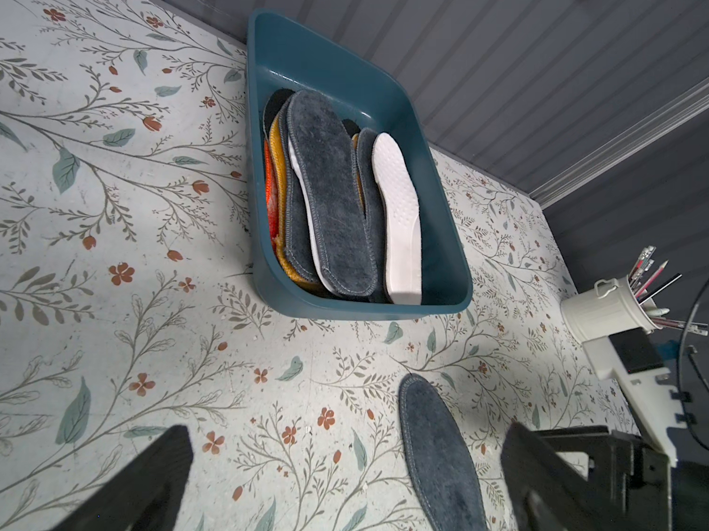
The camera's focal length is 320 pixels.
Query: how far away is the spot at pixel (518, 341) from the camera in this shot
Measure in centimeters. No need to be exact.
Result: It's about 49 centimeters away.
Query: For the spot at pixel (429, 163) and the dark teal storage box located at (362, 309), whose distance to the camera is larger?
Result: The spot at pixel (429, 163) is deeper.
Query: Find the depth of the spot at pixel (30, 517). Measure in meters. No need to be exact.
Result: It's 0.16 meters away.
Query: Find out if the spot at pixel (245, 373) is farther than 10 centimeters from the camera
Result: yes
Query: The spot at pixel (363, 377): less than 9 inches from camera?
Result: no
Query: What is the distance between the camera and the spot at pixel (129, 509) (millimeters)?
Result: Approximately 68 millimeters.
